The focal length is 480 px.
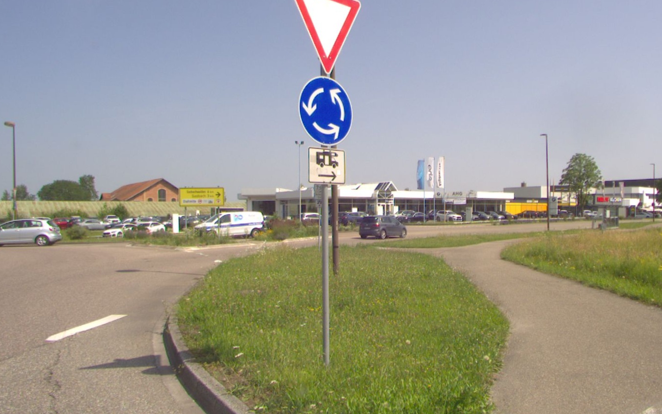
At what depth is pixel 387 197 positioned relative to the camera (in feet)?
242

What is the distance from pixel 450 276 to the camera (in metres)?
11.3

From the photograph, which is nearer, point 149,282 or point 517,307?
point 517,307

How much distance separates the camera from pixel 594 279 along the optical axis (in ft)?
33.8

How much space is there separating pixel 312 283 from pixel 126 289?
3865 millimetres

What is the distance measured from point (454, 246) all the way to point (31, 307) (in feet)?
63.3

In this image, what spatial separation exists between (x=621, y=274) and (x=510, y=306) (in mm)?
4066

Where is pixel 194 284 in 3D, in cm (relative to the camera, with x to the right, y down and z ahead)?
(-274, 153, 1004)

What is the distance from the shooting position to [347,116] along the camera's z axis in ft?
14.7

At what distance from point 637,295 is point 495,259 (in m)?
9.08

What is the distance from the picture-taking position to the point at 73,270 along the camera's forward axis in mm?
13645

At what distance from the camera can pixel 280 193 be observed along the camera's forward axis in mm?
78511

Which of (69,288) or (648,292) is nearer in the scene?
(648,292)

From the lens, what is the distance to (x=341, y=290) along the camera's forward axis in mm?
8991

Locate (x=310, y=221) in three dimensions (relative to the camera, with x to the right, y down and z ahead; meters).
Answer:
(-1.39, 0.99, 34.63)

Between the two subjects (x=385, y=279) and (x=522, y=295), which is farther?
(x=385, y=279)

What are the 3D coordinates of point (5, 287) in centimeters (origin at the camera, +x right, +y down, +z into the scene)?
(-648, 155, 1025)

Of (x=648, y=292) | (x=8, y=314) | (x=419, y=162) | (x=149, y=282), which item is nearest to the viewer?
(x=8, y=314)

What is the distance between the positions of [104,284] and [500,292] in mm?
8410

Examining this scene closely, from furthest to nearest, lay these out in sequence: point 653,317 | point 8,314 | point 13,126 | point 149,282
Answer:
point 13,126, point 149,282, point 8,314, point 653,317

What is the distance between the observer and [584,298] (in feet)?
28.2

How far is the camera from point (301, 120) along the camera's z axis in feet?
14.1

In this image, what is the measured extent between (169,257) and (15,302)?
9.69 m
